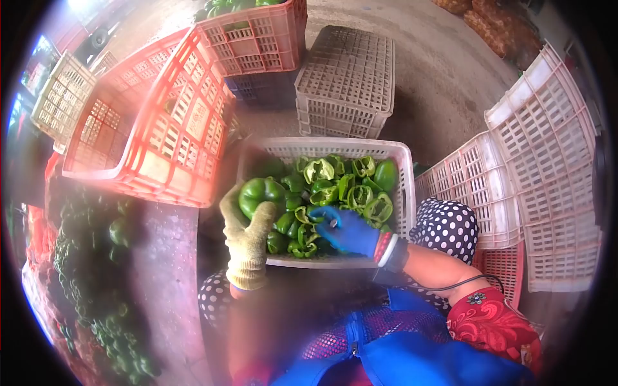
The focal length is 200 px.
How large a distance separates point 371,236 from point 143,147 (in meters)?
0.421

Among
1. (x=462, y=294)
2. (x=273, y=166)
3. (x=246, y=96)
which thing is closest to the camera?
(x=462, y=294)

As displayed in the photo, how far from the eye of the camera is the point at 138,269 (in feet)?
1.356

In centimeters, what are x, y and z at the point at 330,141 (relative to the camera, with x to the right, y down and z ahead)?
(6.6, -11.4, 56.9)

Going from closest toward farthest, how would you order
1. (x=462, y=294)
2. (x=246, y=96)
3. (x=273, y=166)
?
(x=462, y=294) < (x=273, y=166) < (x=246, y=96)

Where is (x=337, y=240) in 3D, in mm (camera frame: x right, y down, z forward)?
(56, 111, 356)

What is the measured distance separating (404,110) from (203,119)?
3.097 feet

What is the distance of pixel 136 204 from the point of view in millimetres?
445

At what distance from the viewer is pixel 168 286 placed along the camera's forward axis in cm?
39.5

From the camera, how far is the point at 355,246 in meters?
0.347

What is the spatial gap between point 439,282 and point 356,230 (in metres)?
0.195

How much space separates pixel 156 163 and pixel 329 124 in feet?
2.019

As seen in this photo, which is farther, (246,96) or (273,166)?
(246,96)

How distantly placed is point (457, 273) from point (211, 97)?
24.72 inches

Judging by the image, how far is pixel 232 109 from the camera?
515 millimetres

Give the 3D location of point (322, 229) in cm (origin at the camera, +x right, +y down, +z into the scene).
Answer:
(2.9, 9.4, 37.6)

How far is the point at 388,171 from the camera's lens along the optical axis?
583 mm

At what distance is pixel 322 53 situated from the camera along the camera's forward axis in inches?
25.90

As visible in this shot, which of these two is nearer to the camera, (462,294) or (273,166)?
(462,294)

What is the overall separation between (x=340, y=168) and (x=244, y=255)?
43.7 centimetres

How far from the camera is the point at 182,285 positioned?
397 mm

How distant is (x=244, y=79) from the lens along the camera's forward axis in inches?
28.11
